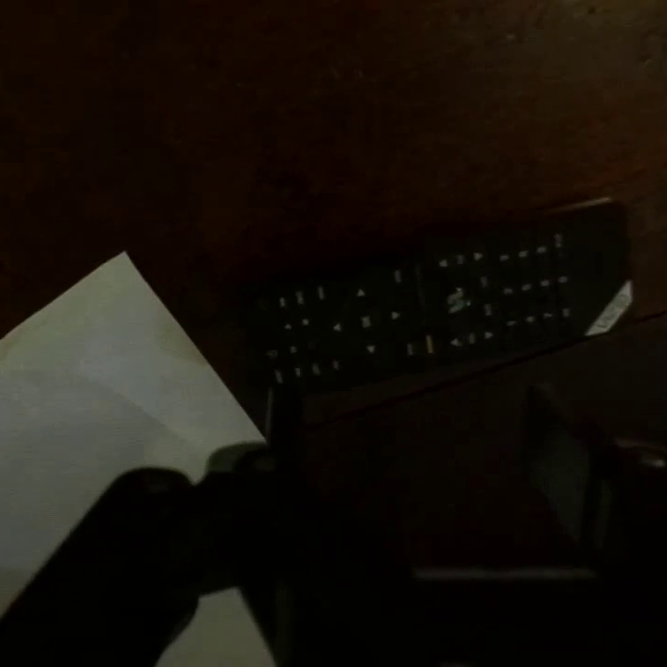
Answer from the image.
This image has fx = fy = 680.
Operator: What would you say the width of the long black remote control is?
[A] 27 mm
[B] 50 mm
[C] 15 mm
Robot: B
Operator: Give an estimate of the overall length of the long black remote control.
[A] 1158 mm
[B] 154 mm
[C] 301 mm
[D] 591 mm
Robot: B
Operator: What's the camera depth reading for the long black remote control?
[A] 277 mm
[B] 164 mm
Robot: A
